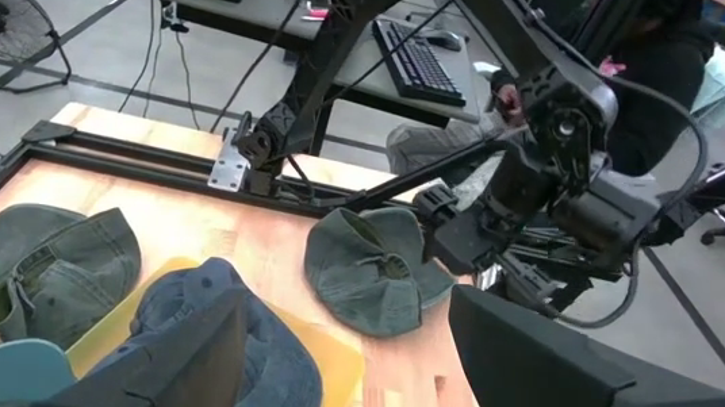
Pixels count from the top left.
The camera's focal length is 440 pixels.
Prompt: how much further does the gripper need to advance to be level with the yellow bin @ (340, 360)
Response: 302mm

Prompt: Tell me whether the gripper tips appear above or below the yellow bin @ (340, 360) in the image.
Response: above

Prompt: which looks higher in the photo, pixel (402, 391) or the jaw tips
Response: the jaw tips

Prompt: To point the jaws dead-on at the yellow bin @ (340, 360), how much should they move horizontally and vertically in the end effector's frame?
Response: 30mm to the right / 246mm down

